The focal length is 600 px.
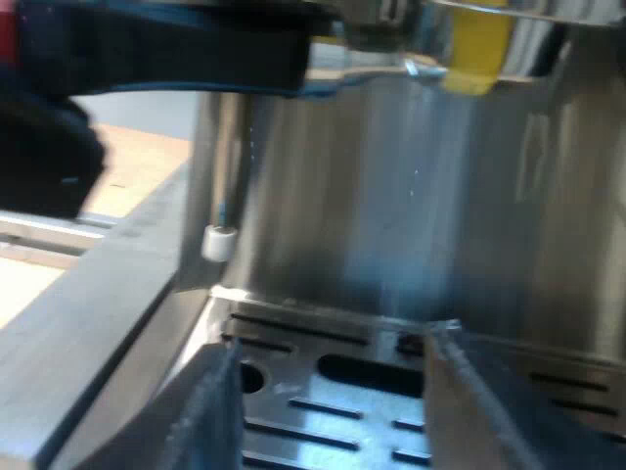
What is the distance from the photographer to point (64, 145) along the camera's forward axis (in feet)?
0.46

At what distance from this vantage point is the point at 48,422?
219 millimetres

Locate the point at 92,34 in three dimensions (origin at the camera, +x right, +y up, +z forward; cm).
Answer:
(-5.2, 4.8, 13.8)

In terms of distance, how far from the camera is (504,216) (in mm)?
269

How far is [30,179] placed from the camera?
139mm

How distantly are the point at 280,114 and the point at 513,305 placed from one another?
0.14 m

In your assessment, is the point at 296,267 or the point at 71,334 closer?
the point at 71,334

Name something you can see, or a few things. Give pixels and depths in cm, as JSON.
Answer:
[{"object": "machine", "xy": [411, 196], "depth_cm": 26.9}]

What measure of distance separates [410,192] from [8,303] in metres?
0.26

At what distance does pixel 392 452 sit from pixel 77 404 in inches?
4.74

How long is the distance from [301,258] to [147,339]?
0.08 metres

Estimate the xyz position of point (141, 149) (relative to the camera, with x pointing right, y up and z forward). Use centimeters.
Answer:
(-18.6, 10.0, 61.9)

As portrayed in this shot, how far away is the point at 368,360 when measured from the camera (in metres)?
0.27

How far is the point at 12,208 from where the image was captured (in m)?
0.14

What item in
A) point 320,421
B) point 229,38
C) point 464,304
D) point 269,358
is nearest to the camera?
point 229,38

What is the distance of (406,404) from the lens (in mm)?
246

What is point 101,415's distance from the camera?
0.22 metres

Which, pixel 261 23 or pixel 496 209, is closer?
pixel 261 23
